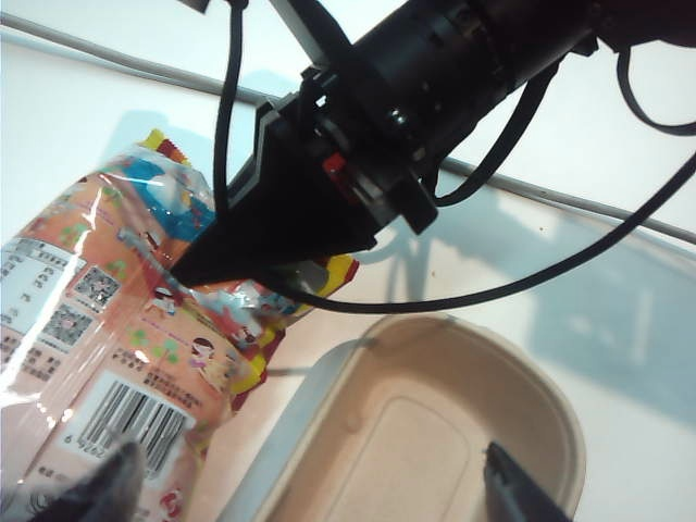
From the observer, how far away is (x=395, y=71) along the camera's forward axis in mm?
158

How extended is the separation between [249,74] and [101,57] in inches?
3.44

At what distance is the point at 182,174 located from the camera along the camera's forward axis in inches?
8.16

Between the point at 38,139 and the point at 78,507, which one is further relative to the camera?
the point at 38,139

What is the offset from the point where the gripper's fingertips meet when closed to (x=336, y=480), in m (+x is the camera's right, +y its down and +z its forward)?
(0.000, 0.064, 0.137)

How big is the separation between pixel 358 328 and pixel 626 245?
0.20 metres

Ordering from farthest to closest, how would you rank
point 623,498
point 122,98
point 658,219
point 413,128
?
point 658,219
point 122,98
point 623,498
point 413,128

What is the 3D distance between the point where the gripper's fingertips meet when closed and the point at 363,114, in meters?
0.11

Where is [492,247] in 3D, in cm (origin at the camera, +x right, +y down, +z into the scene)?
(8.5, -0.9, 31.0)

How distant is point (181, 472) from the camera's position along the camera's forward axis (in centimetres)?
17.1

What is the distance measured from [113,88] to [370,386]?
0.750 feet

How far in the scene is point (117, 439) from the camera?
0.545 feet

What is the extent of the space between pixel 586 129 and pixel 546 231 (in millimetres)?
104

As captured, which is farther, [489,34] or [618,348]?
[618,348]

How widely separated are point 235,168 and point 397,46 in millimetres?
158

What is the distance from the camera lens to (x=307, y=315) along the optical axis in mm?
264

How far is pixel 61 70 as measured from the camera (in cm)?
29.1

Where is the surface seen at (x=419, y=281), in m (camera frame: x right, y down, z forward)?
(0.036, 0.011, 0.288)

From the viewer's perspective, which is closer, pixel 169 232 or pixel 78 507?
pixel 78 507

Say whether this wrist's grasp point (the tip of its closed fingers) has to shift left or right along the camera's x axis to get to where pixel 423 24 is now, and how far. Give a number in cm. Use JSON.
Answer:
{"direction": "right", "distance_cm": 3.1}

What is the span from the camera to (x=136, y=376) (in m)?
0.17

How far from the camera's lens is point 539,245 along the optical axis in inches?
12.56

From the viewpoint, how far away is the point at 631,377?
293 millimetres

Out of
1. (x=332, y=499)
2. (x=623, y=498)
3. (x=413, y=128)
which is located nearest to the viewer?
(x=413, y=128)

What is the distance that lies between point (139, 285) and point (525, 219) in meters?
0.24

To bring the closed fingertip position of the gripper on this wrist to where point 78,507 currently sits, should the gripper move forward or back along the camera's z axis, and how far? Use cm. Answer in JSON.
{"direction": "back", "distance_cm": 1.8}

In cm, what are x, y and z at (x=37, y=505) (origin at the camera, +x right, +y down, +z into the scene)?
(-10.1, 7.7, 15.5)
